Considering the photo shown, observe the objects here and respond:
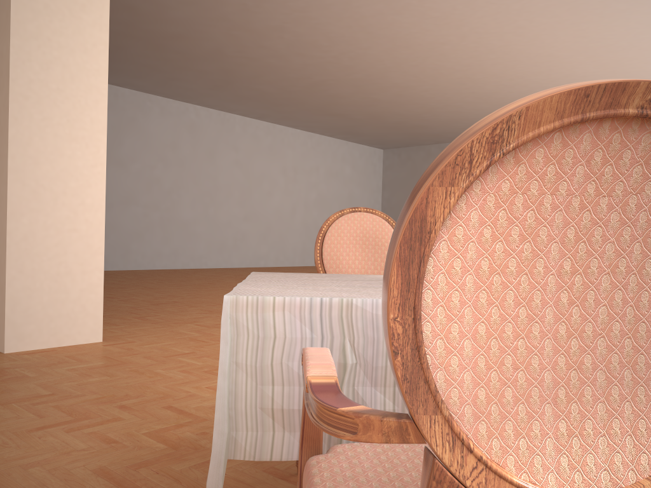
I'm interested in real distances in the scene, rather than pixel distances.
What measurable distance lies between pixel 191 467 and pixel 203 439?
0.27 metres

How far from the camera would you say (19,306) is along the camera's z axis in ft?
12.1

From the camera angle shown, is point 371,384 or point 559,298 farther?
point 371,384

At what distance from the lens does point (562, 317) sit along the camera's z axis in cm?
53

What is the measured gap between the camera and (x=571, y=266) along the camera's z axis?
1.73ft

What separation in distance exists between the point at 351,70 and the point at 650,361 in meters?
10.7

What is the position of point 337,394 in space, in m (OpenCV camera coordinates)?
(0.01, 0.17, 0.66)

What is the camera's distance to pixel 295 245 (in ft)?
54.2

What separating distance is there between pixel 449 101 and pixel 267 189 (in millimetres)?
5513

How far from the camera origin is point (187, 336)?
443 centimetres

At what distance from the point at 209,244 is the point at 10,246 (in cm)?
1060

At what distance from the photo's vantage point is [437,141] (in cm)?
1770

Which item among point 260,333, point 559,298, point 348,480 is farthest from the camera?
point 260,333

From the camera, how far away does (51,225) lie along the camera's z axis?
381 centimetres

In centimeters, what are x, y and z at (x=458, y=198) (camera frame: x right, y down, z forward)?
(12, -5, 49)

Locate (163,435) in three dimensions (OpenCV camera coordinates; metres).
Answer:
(-0.64, 0.73, 2.22)

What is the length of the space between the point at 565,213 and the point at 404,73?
10791mm

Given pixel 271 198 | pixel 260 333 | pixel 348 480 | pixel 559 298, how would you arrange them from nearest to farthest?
1. pixel 559 298
2. pixel 348 480
3. pixel 260 333
4. pixel 271 198

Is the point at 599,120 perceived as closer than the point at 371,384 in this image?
Yes

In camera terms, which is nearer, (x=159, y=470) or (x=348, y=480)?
(x=348, y=480)

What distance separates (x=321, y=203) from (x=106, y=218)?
22.8 ft

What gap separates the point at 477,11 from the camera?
25.5ft

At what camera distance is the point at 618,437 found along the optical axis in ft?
1.77
